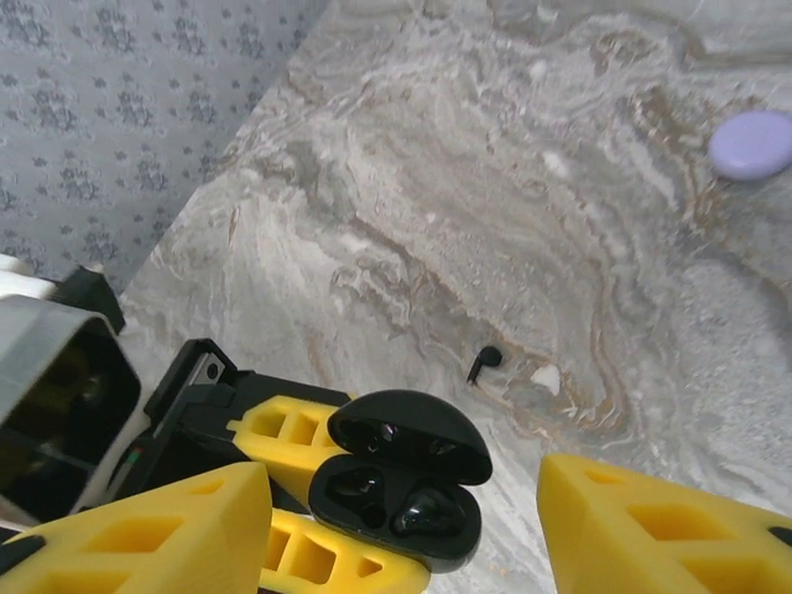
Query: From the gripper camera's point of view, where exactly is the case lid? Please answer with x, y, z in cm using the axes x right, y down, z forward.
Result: (0.3, 3.6, 13.0)
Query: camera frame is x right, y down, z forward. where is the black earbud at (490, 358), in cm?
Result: (6.8, 4.4, 35.4)
